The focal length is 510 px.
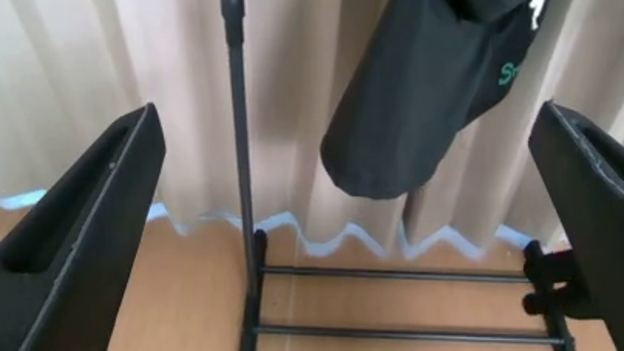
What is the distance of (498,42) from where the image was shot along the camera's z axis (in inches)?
29.93

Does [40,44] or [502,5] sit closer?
[502,5]

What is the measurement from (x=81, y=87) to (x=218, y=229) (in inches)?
21.39

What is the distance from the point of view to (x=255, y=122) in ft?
3.83

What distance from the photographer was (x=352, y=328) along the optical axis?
1277 millimetres

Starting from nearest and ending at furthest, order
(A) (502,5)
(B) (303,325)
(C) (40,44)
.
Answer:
(A) (502,5), (C) (40,44), (B) (303,325)

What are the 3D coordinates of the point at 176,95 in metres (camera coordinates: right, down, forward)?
(-0.301, -0.181, 1.123)

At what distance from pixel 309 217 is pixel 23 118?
0.75 m

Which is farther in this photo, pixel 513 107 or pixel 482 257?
pixel 482 257

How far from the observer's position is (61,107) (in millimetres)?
1191

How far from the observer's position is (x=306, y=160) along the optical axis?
1.20 m

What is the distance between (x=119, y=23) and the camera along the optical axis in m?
0.99

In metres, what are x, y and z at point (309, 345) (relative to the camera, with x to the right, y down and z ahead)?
(-0.005, 0.405, 1.249)

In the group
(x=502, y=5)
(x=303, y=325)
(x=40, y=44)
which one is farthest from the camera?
(x=303, y=325)

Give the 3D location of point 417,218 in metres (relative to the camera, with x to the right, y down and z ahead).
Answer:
(0.271, 0.107, 1.307)

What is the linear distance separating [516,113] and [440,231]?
1.582 feet

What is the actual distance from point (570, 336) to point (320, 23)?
0.96 m

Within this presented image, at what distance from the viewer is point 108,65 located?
108.2cm

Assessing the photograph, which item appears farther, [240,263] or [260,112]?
[240,263]

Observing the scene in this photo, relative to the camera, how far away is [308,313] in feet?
4.27

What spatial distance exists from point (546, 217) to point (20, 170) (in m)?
1.42

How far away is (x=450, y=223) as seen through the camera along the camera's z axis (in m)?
1.43

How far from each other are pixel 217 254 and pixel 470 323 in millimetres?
683
